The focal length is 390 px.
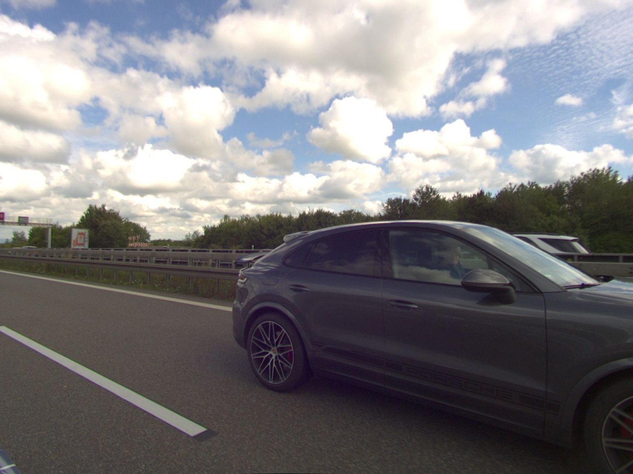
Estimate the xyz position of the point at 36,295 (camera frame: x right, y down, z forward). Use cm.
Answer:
(-819, 167, 1100)

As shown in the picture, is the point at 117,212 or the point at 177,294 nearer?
the point at 177,294

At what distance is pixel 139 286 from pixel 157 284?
61cm

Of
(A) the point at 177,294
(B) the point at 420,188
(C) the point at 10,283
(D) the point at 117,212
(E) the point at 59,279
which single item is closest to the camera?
(A) the point at 177,294

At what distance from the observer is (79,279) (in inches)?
633

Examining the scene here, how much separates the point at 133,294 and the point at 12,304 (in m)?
2.91

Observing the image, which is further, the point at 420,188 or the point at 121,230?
the point at 121,230

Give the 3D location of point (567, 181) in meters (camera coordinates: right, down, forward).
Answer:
(43.69, -9.43, 72.18)

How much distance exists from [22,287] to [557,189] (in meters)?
79.8

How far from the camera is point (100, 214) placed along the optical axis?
7186 cm

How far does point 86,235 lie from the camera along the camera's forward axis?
71.5m

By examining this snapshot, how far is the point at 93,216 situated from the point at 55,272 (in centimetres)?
6062

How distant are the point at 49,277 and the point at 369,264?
1849 centimetres

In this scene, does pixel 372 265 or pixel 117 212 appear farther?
pixel 117 212

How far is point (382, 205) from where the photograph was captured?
57326mm

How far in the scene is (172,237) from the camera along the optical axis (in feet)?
17.8

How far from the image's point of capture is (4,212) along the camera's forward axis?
72.1 meters

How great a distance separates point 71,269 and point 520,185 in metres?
79.2

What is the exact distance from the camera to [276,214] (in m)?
78.3

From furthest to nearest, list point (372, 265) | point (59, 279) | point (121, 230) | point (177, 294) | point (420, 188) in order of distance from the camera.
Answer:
point (121, 230), point (420, 188), point (59, 279), point (177, 294), point (372, 265)

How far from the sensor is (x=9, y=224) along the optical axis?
240 ft

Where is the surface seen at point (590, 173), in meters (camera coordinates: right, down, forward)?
(47.25, -10.67, 71.81)

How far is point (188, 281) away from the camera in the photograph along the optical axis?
46.5 ft
